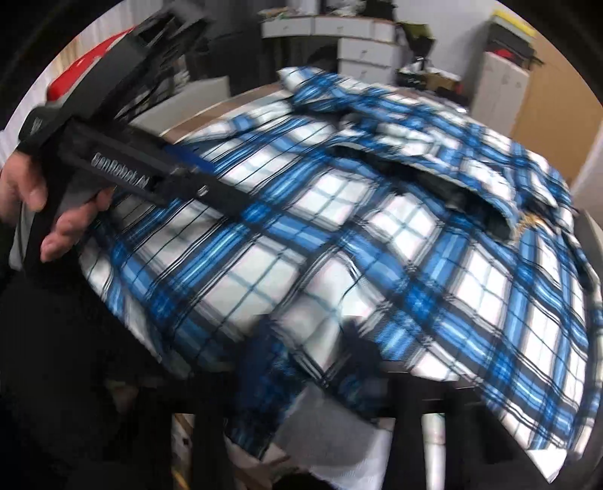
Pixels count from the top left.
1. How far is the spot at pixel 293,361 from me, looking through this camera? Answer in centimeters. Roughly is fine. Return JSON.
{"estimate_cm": 11}
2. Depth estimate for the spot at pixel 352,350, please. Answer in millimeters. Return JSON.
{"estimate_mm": 107}
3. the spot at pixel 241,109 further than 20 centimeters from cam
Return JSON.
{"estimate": true}
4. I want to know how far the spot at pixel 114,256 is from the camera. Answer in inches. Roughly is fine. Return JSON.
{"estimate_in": 6}
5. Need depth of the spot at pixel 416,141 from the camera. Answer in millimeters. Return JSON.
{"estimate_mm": 196}
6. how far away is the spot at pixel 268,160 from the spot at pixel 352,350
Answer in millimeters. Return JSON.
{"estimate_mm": 181}
